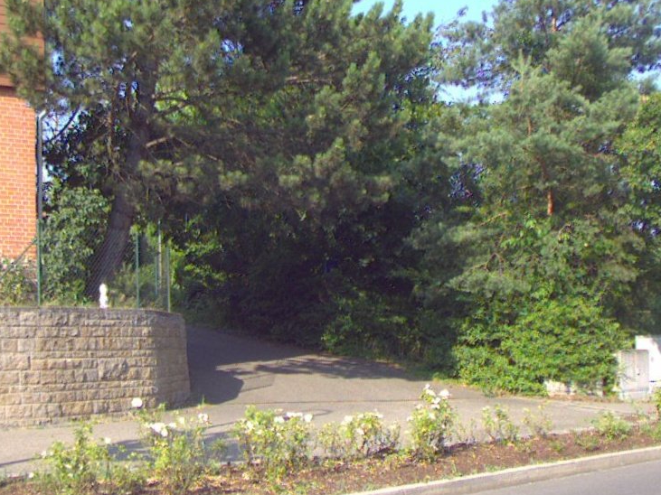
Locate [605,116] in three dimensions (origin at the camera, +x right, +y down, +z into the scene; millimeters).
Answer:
(5131, -2348, 18496)

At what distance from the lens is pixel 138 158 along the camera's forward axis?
18.8 metres

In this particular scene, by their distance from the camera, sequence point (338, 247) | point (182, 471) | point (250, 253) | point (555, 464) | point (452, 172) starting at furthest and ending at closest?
point (250, 253), point (338, 247), point (452, 172), point (555, 464), point (182, 471)

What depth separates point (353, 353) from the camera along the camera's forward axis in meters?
25.6

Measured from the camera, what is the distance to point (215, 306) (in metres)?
34.1

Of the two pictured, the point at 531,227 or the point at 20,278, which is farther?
the point at 531,227

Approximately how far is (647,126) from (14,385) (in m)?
11.4

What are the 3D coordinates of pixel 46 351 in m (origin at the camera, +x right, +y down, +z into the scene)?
(-4.14, 1.45, 12.60)

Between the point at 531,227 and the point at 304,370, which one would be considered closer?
the point at 531,227

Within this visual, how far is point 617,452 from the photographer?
11.2 metres

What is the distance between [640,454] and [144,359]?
7.26 meters

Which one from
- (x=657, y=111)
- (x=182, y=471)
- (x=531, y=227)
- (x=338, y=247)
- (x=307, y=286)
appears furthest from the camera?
(x=307, y=286)

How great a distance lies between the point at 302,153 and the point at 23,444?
7672mm

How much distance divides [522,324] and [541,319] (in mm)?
546

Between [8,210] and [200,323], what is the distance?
1820 centimetres

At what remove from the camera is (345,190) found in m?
17.3

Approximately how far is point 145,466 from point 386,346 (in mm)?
19265

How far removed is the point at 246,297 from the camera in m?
29.6

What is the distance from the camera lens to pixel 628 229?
767 inches

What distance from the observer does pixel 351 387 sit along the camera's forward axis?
19215mm

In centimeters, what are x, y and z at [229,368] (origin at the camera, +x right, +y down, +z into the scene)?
(-230, 265, 2018)

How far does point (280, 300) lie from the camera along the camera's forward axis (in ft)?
91.8

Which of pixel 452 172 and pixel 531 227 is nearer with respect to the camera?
pixel 531 227
